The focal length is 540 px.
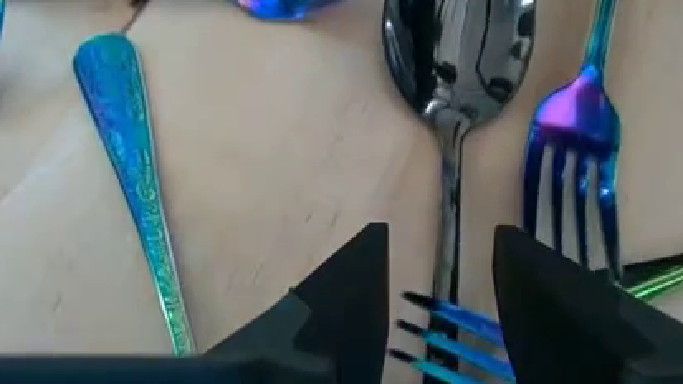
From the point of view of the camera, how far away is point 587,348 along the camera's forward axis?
0.065 m

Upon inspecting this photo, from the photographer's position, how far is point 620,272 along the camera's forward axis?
12.8cm

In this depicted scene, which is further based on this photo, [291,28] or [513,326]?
[291,28]

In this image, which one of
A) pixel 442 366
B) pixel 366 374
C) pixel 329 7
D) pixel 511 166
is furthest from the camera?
pixel 329 7

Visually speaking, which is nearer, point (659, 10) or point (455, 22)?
point (455, 22)

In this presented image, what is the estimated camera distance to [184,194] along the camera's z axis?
0.141 meters

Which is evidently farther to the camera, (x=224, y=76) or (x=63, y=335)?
(x=224, y=76)

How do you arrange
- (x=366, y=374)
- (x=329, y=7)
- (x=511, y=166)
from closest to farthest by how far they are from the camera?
(x=366, y=374) → (x=511, y=166) → (x=329, y=7)

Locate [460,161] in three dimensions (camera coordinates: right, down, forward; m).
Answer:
(0.032, -0.008, 0.142)

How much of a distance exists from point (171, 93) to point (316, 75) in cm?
4.1

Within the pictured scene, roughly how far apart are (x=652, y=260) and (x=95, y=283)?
13.4cm

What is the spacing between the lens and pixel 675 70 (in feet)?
0.502

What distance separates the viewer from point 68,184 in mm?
143

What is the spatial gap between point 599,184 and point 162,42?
12.9 centimetres

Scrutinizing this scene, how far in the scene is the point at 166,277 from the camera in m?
0.132

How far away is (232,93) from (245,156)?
20 mm

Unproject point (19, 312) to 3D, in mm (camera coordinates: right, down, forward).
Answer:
(-72, 27, 130)

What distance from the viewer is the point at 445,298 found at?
0.419 ft

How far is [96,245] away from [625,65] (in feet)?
0.507

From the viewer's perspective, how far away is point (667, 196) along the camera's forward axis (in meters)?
0.137

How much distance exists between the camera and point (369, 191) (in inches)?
5.52

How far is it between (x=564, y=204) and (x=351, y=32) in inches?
3.13

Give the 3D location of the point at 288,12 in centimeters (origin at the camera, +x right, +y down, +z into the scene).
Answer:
(-1.6, -5.4, 16.2)
